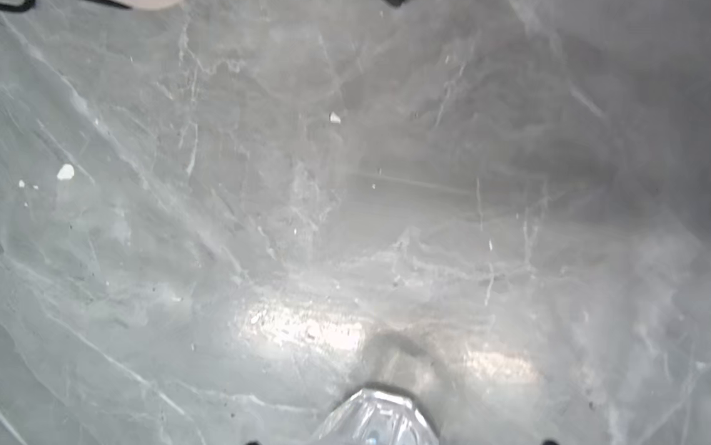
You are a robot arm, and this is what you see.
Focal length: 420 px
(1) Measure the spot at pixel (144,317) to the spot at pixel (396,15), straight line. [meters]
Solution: 0.219 m
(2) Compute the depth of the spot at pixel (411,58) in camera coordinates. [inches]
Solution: 8.0 in
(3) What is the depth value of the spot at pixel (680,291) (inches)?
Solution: 7.0 in
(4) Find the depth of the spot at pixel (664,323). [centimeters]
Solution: 18.2 cm
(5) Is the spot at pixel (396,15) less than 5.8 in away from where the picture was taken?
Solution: No
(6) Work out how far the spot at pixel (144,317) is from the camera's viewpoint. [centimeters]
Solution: 26.8 cm
